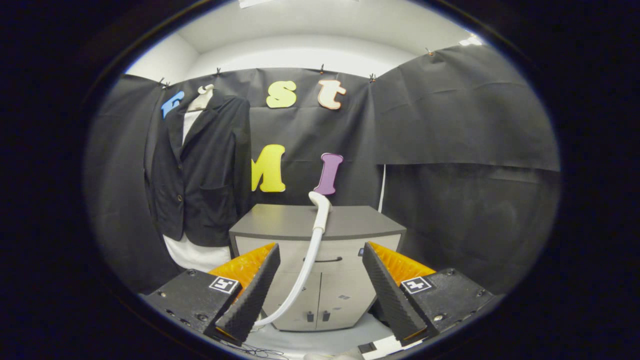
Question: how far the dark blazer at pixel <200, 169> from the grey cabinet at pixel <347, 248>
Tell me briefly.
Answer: Around 54.5 cm.

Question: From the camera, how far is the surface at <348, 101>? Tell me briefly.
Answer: Maybe 96.7 cm.

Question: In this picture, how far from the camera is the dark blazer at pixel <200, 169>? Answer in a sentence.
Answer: It's about 41.2 cm away.

